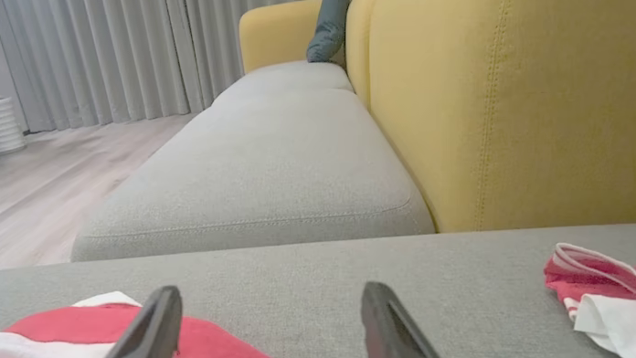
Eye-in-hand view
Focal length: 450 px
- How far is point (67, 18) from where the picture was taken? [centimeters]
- 362.3 centimeters.
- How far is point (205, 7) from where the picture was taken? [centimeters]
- 365.5 centimeters.
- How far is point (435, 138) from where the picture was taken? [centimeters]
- 69.2 centimeters.
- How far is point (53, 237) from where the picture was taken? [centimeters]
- 151.9 centimeters.
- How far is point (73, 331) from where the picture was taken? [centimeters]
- 21.2 centimeters.
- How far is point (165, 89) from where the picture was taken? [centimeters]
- 380.8 centimeters.
